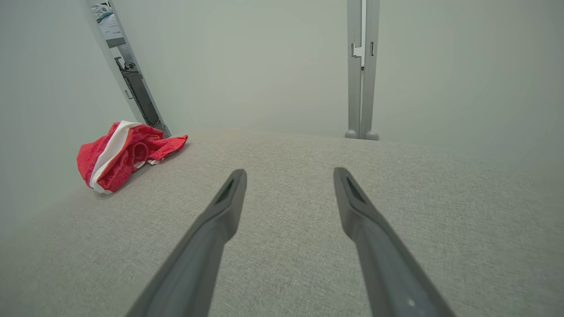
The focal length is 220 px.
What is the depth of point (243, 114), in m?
0.902
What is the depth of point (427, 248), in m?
0.197
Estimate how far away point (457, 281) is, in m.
0.169
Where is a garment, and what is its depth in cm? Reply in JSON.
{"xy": [120, 154], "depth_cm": 38.3}
